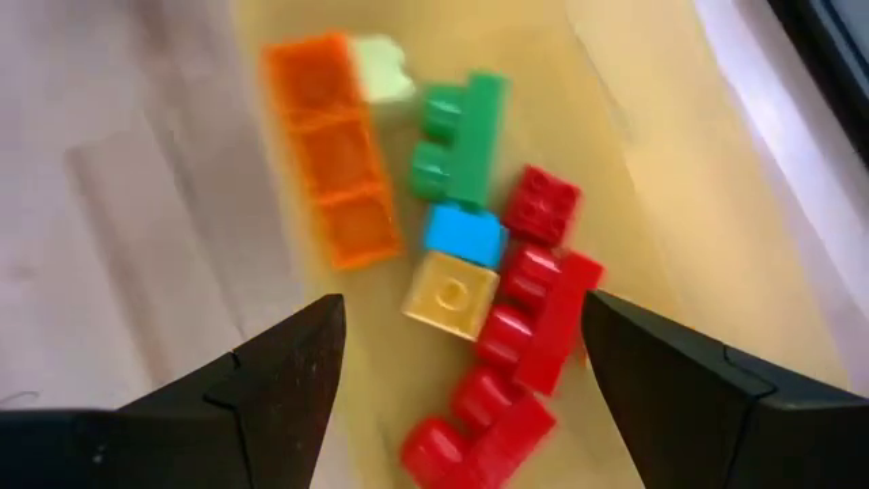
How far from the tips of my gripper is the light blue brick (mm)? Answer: 85 millimeters.
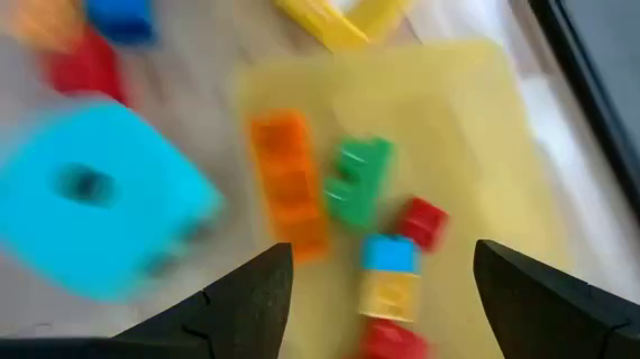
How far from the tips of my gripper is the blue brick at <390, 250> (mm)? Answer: 136 millimeters.
